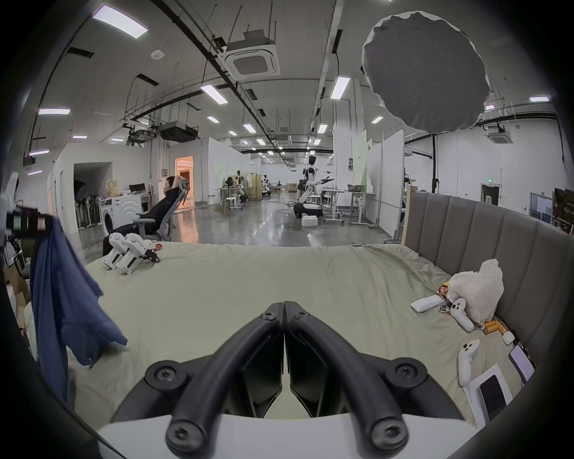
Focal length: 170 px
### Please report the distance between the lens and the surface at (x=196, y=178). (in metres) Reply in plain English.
Judging by eye, the surface at (x=196, y=178) is 6.07 m from the camera.

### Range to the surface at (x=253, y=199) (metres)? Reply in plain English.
The estimated depth of the surface at (x=253, y=199) from the camera is 6.80 m.

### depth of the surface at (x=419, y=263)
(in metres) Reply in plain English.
The camera depth at the surface at (x=419, y=263) is 0.66 m.

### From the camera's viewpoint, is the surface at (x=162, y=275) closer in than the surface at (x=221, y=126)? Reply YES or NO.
YES

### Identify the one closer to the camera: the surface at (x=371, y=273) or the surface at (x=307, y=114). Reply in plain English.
Comparing the surface at (x=371, y=273) with the surface at (x=307, y=114), the nearer to the camera is the surface at (x=371, y=273).

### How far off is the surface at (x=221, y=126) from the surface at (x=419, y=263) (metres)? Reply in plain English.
Measured point to point, the surface at (x=419, y=263) and the surface at (x=221, y=126) are 8.14 m apart.

